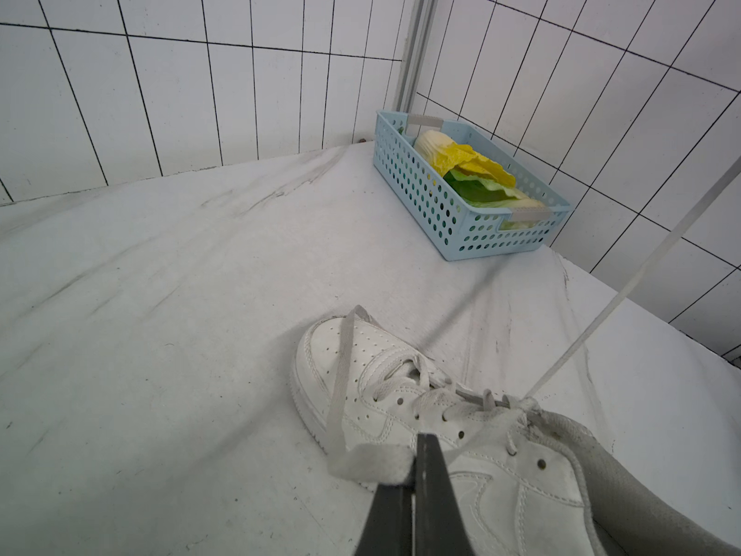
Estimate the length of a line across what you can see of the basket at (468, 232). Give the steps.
Physical size ~ 30.3 cm
Edges: (375, 128), (533, 250)
Apparent size = sqrt((533 - 375)**2 + (250 - 128)**2) = 200 px
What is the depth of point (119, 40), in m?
0.305
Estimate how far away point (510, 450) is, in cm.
14.8
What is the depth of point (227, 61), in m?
0.384
